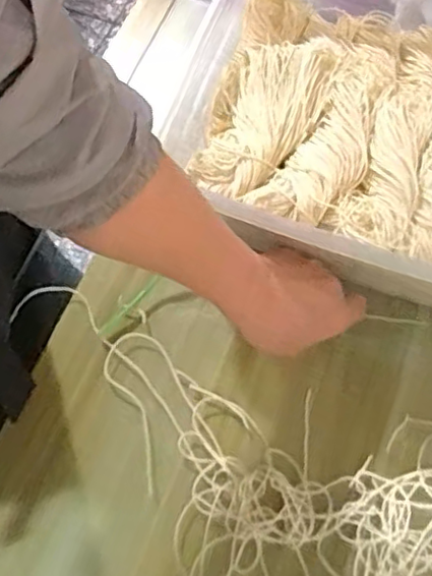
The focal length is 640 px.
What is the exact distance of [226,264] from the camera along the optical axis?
42.0 cm

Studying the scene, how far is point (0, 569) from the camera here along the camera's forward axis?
0.535 m

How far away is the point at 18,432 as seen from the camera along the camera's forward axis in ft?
1.836

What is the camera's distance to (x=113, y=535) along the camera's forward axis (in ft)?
1.738

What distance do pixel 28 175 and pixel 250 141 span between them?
0.722 feet

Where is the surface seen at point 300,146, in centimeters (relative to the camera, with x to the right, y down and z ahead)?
(6.7, -11.3, 48.7)

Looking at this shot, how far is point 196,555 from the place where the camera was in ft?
1.688

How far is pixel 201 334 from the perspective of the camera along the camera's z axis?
69.8 cm

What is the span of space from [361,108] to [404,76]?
7.8 cm

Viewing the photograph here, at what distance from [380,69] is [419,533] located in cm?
36.8

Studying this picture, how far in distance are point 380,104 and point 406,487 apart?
297 mm

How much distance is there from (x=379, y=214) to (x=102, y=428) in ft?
0.924

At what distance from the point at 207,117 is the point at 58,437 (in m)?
0.295

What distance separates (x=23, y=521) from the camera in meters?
0.540

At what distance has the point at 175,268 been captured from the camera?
40.9 centimetres

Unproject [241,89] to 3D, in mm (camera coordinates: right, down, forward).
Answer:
(22, -170, 519)

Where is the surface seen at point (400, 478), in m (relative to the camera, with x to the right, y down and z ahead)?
(0.141, 0.138, 0.516)

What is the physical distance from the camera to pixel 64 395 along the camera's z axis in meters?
0.565
